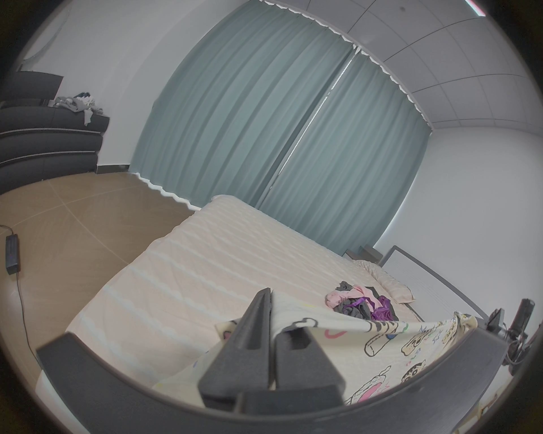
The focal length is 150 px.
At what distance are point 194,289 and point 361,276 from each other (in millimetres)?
1322

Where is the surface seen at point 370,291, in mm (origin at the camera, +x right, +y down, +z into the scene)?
(459, 345, 548)

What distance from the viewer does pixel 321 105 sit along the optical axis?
1.273 meters

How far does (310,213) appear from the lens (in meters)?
1.635

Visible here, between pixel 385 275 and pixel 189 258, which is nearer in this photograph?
pixel 189 258

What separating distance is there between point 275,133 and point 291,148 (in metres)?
0.221

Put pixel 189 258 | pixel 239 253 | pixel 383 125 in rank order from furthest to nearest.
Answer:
pixel 383 125 → pixel 239 253 → pixel 189 258

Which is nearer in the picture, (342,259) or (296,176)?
(342,259)

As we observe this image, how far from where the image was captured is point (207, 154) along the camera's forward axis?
4.555ft

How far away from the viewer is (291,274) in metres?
0.574

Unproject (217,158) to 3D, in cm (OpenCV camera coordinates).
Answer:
(-55.6, -60.4, 140.7)

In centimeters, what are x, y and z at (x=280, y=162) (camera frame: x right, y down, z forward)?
(9.7, -54.5, 142.5)

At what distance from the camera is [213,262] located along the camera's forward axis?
0.399 m

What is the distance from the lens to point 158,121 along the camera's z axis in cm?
120.3

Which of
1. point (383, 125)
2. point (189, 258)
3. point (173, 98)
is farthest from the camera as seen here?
point (383, 125)

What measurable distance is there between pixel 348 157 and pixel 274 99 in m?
1.020

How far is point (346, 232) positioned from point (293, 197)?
85.8 centimetres

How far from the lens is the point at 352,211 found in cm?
167.0

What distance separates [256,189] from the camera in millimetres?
1517

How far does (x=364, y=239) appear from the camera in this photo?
71.85 inches

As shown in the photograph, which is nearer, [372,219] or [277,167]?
[277,167]

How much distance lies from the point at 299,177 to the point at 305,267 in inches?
41.09

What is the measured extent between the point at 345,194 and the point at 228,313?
1703mm
